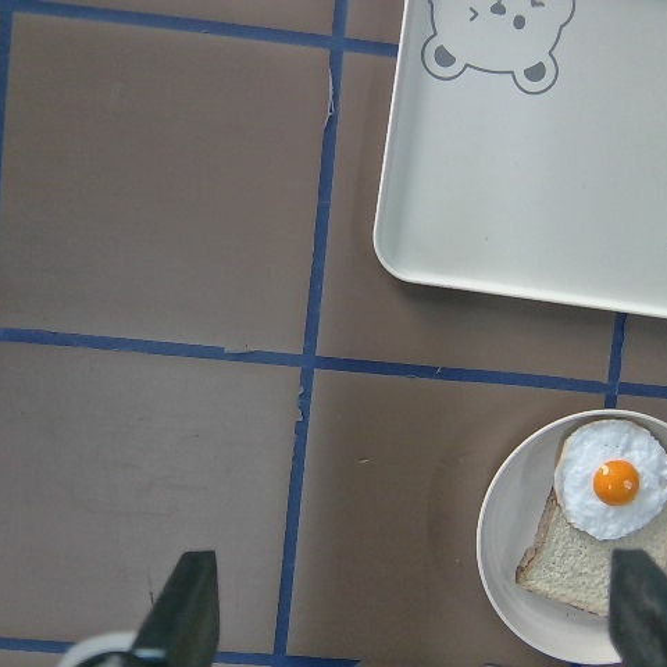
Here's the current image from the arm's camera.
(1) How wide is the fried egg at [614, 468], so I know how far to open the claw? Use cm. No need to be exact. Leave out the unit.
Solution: 9
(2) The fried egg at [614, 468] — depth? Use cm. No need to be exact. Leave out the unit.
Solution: 48
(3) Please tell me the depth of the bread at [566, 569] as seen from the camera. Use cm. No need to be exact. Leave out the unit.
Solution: 50
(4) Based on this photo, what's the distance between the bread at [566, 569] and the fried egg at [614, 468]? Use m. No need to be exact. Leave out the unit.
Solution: 0.09
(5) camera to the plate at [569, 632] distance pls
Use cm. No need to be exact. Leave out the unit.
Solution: 51
